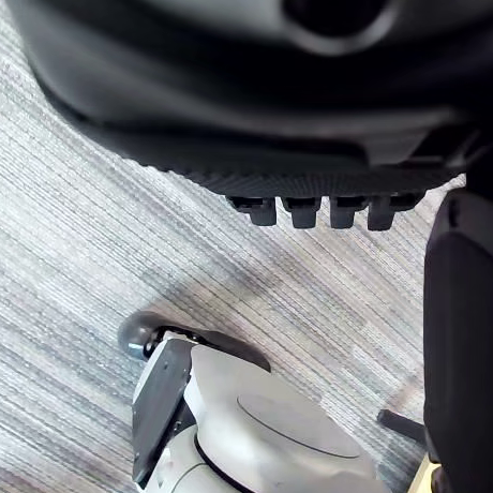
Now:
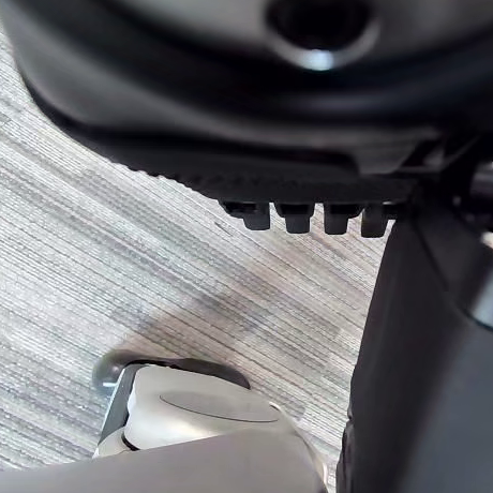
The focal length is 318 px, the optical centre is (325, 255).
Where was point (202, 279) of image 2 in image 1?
[235, 251]
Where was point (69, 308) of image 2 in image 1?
[100, 263]
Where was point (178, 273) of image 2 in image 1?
[212, 242]
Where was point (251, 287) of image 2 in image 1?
[283, 266]
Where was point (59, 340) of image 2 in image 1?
[87, 295]
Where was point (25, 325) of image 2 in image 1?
[54, 274]
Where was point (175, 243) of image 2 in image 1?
[212, 210]
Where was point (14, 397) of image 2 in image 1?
[35, 346]
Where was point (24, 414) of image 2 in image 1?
[43, 365]
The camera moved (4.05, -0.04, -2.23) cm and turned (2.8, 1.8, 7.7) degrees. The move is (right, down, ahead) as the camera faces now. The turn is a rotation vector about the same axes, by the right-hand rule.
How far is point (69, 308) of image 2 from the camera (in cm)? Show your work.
Match in image 1: (100, 263)
Lens distortion: small
Corrected for the turn = (100, 263) rotated by (-2.8, -1.8, -7.7) degrees = (88, 311)
Parallax in x = 88 - 69 = 19 px
Pixels from centre = 88 - 325 = -237 px
Depth = (focal length * move right - pixels from centre * move ahead) / parallax = (318 * 4.05 - (-237) * (-2.23)) / 19 = (1287.9 - 528.51) / 19 = 759.39 / 19 = 40.0 cm
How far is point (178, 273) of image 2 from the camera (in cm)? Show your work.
Match in image 1: (212, 242)
Lens distortion: small
Corrected for the turn = (212, 242) rotated by (-2.8, -1.8, -7.7) degrees = (201, 274)
Parallax in x = 201 - 178 = 23 px
Pixels from centre = 201 - 325 = -124 px
Depth = (focal length * move right - pixels from centre * move ahead) / parallax = (318 * 4.05 - (-124) * (-2.23)) / 23 = (1287.9 - 276.52) / 23 = 1011.38 / 23 = 44.0 cm
